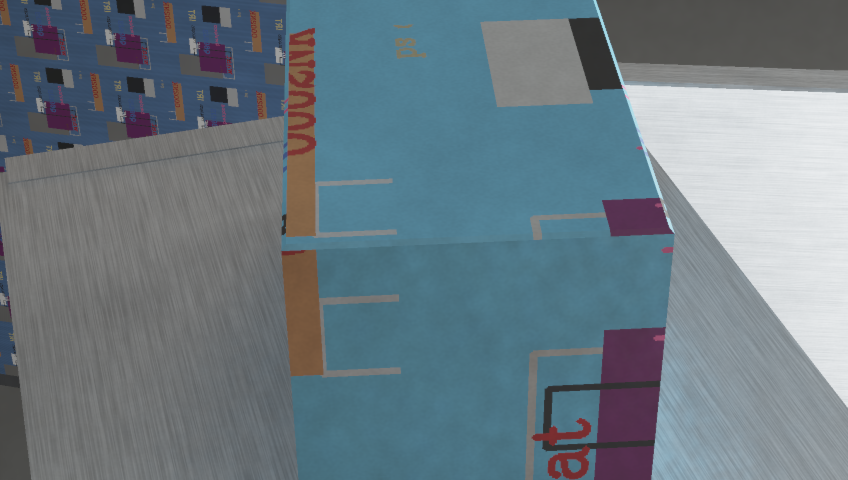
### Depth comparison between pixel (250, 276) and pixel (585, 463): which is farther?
Farther: pixel (250, 276)

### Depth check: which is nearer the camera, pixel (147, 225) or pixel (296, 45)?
Pixel (296, 45), I think.

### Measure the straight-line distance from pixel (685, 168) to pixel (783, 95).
Looks like 0.040m.

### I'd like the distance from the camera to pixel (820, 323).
About 0.554m.

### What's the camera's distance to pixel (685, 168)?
I'd estimate 0.524m.

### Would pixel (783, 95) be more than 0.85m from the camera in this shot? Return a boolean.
false

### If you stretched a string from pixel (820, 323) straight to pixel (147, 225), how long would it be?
0.244m or so.

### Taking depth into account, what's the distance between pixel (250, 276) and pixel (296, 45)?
approx 0.115m

